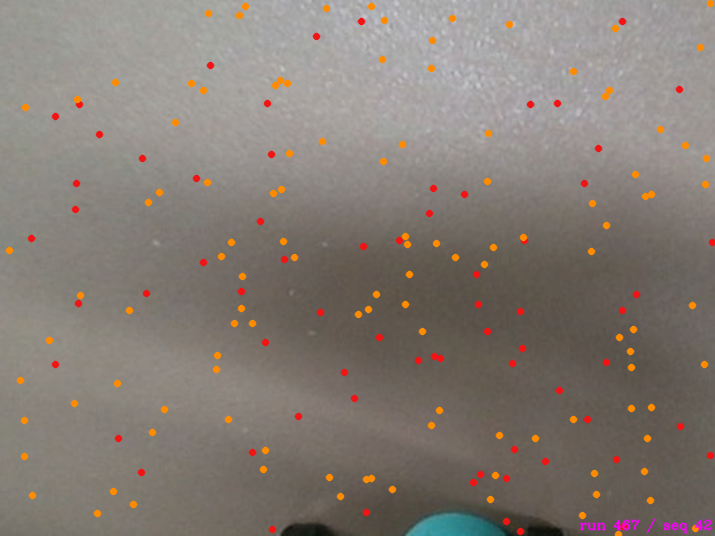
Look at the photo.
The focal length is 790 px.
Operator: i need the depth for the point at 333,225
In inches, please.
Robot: Approx. 5.8 inches
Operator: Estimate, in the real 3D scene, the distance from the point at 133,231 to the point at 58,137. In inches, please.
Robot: Approx. 0.8 inches
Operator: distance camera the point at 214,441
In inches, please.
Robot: Approx. 6.2 inches
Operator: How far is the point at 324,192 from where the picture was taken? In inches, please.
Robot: Approx. 5.8 inches
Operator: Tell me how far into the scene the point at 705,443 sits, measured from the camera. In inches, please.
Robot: Approx. 5.7 inches
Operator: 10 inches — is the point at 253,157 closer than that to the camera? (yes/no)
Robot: Yes
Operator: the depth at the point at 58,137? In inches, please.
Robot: Approx. 6.0 inches
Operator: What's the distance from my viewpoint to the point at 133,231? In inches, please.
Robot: Approx. 6.0 inches
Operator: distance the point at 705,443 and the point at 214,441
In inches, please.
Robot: Approx. 3.7 inches
